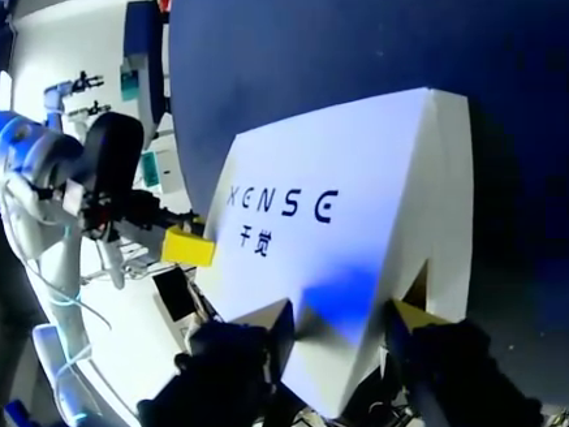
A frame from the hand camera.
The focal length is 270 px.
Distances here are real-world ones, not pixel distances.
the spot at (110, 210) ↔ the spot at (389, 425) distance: 1554 millimetres
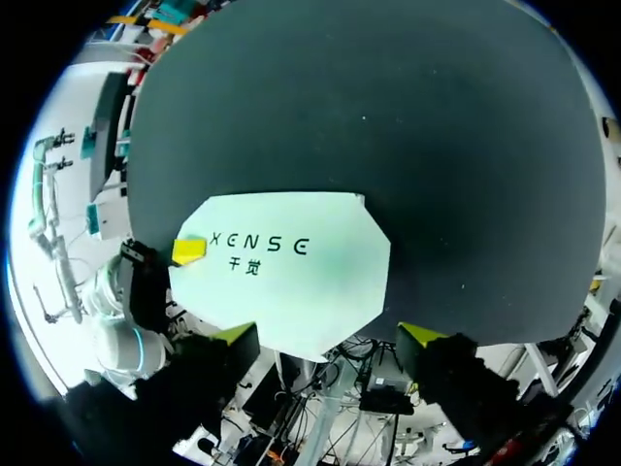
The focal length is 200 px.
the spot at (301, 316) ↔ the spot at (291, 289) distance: 25 millimetres
